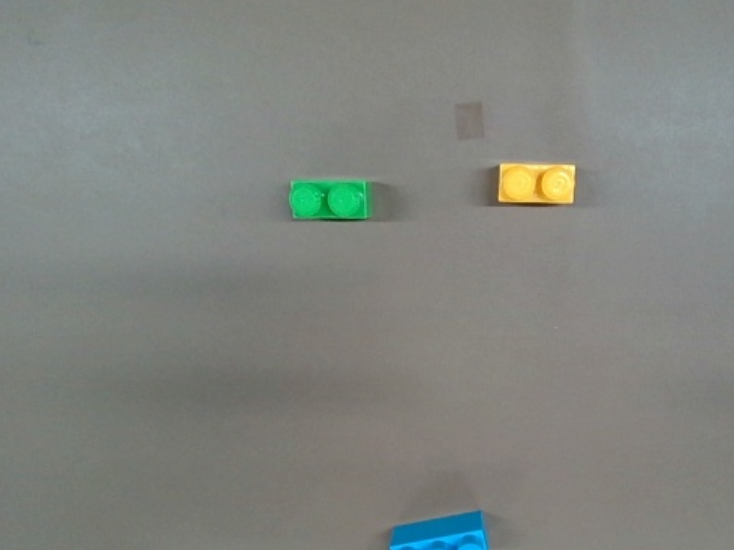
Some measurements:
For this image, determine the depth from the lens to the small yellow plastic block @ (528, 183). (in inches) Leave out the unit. 18.9
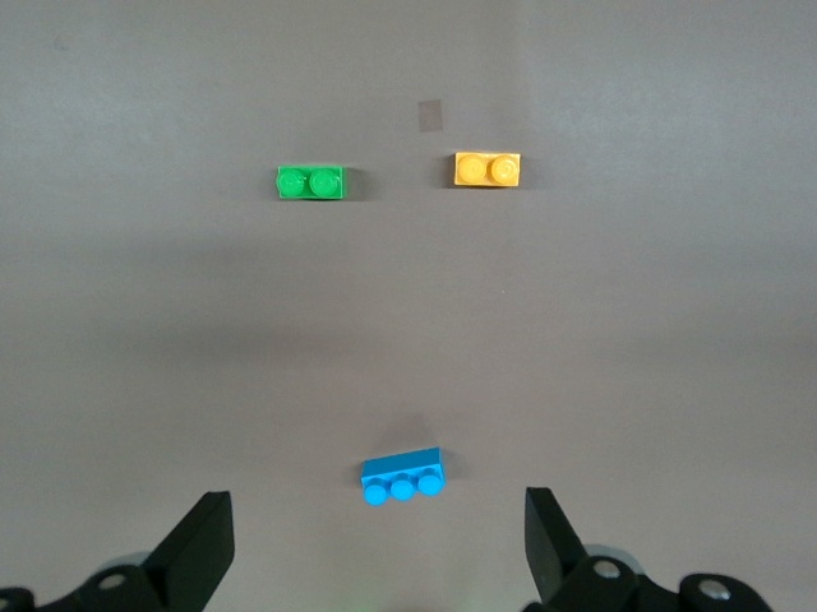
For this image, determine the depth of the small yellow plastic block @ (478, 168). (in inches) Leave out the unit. 18.9
